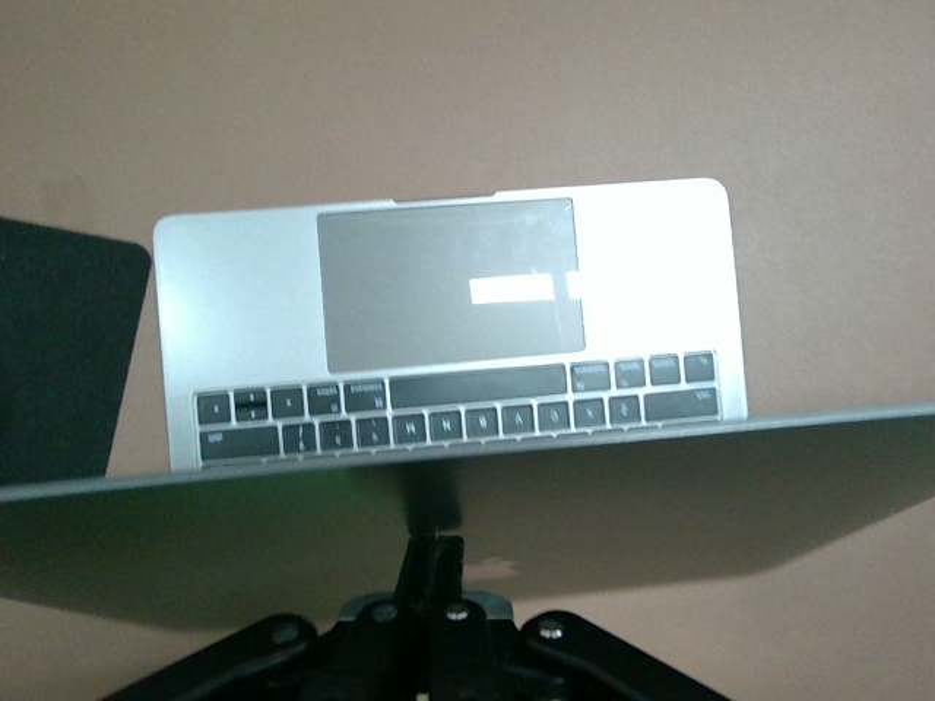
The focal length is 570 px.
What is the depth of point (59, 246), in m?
0.296
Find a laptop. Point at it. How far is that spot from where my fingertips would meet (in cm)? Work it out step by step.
Where the fingertips would meet: pixel (436, 570), depth ≈ 16.4 cm
Laptop: pixel (552, 317), depth ≈ 30.0 cm
Forward = object depth - fingertip depth = 30.0 - 16.4 = 13.6 cm
Right of the fingertips ≈ 5.3 cm
Down from the fingertips ≈ -8.3 cm
Straight-line distance = √(forward² + right² + down²) = √(13.6² + 5.3² + (-8.3)²) = 16.8 cm
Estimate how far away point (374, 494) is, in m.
0.143
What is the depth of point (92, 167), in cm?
29.8
